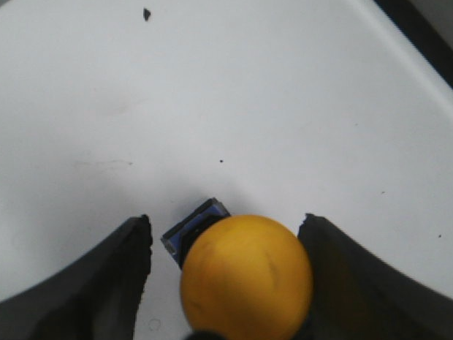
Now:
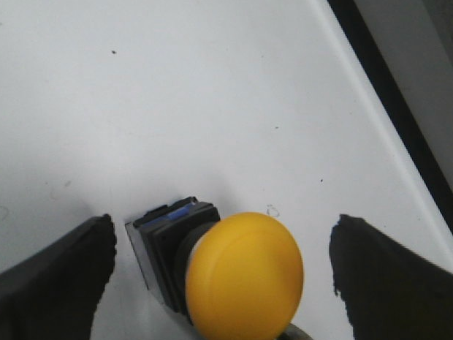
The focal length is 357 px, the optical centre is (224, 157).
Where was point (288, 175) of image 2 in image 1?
[402, 238]
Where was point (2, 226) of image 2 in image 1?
[157, 336]
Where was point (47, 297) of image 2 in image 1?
on the gripper
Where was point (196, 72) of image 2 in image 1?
[295, 158]
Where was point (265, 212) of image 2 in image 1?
hidden
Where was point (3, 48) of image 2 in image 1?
[136, 183]
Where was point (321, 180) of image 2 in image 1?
[439, 236]
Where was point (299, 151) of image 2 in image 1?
[409, 212]
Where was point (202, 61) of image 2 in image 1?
[298, 146]
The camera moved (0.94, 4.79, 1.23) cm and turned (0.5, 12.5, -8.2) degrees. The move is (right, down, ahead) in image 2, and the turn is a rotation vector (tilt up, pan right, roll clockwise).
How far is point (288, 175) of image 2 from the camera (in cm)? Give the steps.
Same point in image 1: (402, 238)
Lens distortion: small
With the camera's turn undone = (402, 238) rotated by (-0.5, -12.5, 8.2) degrees = (301, 253)
Shift in y = 253 − 175 = 78 px
Pixels from centre = 253 − 157 = 96 px
Depth = (focal length × move down − pixels from centre × move ahead) ÷ shift = (357 × 4.79 − 96 × 1.23) ÷ 78 = (1710.03 − 118.08) ÷ 78 = 1591.95 ÷ 78 = 20.4 cm
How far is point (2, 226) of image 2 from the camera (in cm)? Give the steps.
Same point in image 1: (157, 336)
Lens distortion: small
With the camera's turn undone = (157, 336) rotated by (-0.5, -12.5, 8.2) degrees = (43, 336)
Shift in y = 336 − 226 = 110 px
Pixels from centre = 336 − 157 = 179 px
Depth = (focal length × move down − pixels from centre × move ahead) ÷ shift = (357 × 4.79 − 179 × 1.23) ÷ 110 = (1710.03 − 220.17) ÷ 110 = 1489.86 ÷ 110 = 13.5 cm
